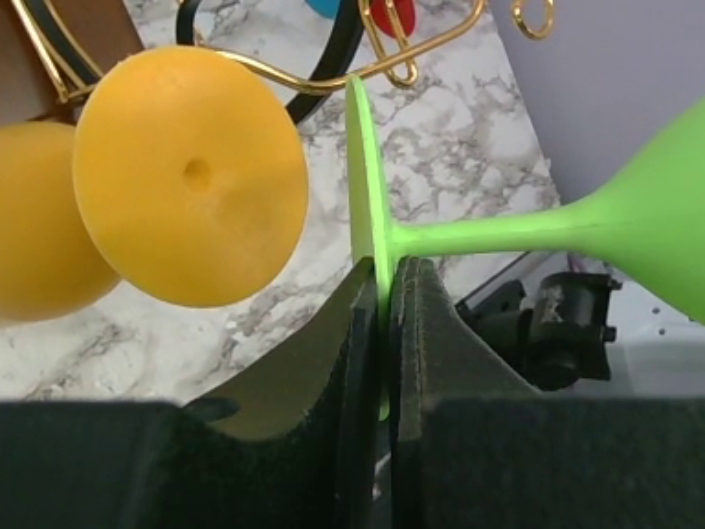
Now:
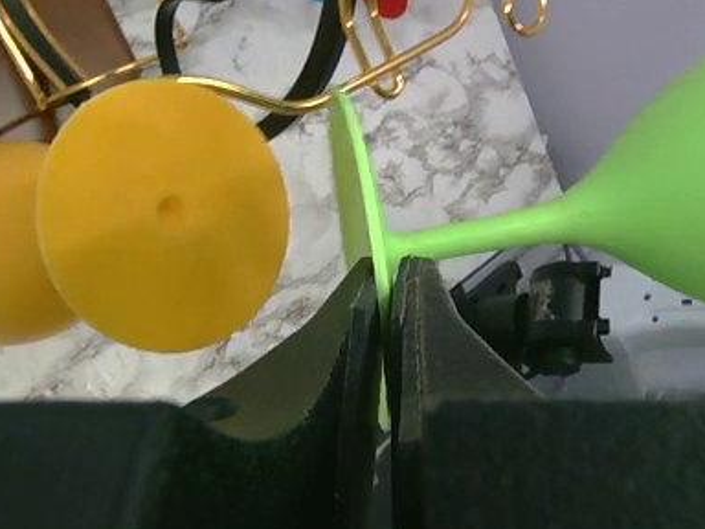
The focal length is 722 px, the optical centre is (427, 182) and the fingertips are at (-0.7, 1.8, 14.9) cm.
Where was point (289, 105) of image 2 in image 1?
[312, 85]
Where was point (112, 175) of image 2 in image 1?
[143, 136]
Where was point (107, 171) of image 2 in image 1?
[138, 132]
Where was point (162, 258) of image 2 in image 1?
[188, 220]
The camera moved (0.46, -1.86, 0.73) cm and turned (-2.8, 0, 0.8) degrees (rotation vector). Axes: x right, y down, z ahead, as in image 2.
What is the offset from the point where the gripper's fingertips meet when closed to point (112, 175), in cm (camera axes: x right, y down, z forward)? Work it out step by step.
Match in image 1: (143, 136)
Lens distortion: small
With the camera's turn undone = (143, 136) rotated by (2.8, 0, -0.8) degrees = (141, 104)
Parallax in y = 104 - 175 = -71 px
Pixels from centre = 104 - 182 = -78 px
Depth = (focal length * move down - pixels from centre * move ahead) / parallax = (722 * (-1.86) - (-78) * 0.73) / (-71) = (-1342.92 - (-56.94)) / (-71) = -1285.98 / (-71) = 18.1 cm
Right of the camera = (x - centre x) * depth / focal length = (112 - 427) * 18.1 / 722 = -7.9 cm
Down from the camera = (y - centre y) * depth / focal length = (175 - 182) * 18.1 / 722 = -0.2 cm
From the fingertips = (right, down, depth) - fingertips = (-7.9, -0.2, 18.1) - (-0.7, 1.8, 14.9) = (-7.2, -2.0, 3.2) cm
Would the fingertips close on that exact spot? no
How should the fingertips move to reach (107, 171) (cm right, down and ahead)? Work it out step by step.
Match in image 1: (138, 132)
Lens distortion: small
With the camera's turn undone = (138, 132) rotated by (2.8, 0, -0.8) degrees = (136, 100)
Parallax in y = 100 - 171 = -71 px
Pixels from centre = 100 - 182 = -82 px
Depth = (focal length * move down - pixels from centre * move ahead) / parallax = (722 * (-1.86) - (-82) * 0.73) / (-71) = (-1342.92 - (-59.86)) / (-71) = -1283.06 / (-71) = 18.1 cm
Right of the camera = (x - centre x) * depth / focal length = (107 - 427) * 18.1 / 722 = -8.0 cm
Down from the camera = (y - centre y) * depth / focal length = (171 - 182) * 18.1 / 722 = -0.3 cm
From the fingertips = (right, down, depth) - fingertips = (-8.0, -0.3, 18.1) - (-0.7, 1.8, 14.9) = (-7.3, -2.1, 3.2) cm
Would the fingertips close on that exact spot? no
